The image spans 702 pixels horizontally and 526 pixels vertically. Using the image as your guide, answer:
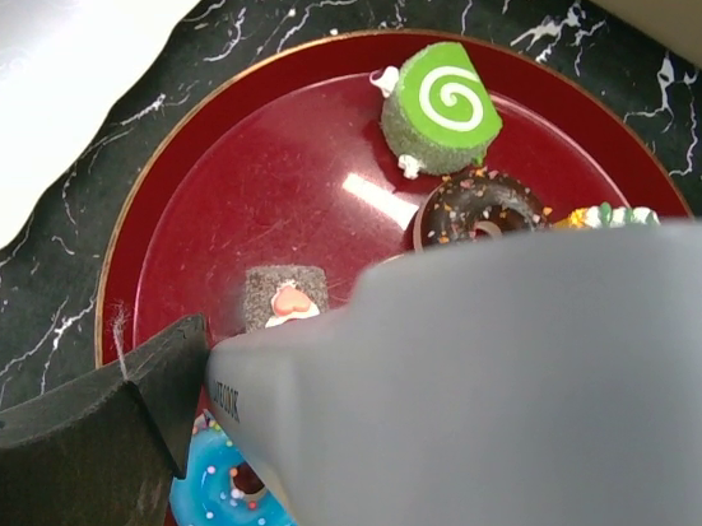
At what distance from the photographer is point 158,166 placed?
0.26 m

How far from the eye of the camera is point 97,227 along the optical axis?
0.884 feet

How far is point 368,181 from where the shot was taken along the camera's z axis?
293 millimetres

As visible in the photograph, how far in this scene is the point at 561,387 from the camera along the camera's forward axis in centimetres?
4.4

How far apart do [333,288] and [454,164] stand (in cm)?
8.8

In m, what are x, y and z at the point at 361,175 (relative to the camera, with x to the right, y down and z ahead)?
(0.005, -0.046, 0.293)

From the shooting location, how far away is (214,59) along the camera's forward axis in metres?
0.30

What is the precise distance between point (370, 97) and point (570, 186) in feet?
0.40

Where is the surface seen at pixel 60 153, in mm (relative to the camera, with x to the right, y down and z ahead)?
(-138, -52, 256)

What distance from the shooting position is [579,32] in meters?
0.34

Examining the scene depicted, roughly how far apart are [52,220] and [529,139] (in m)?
0.26

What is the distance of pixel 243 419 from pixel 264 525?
0.480ft

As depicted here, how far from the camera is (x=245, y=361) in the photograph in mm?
100

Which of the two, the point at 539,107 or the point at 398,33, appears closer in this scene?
the point at 398,33

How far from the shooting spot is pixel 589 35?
342 millimetres

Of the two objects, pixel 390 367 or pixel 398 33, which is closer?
pixel 390 367

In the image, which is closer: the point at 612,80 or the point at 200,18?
the point at 200,18

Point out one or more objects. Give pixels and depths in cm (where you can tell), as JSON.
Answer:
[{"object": "flat grey spatula", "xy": [526, 399], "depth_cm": 4.7}, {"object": "small square cake", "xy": [288, 298]}]
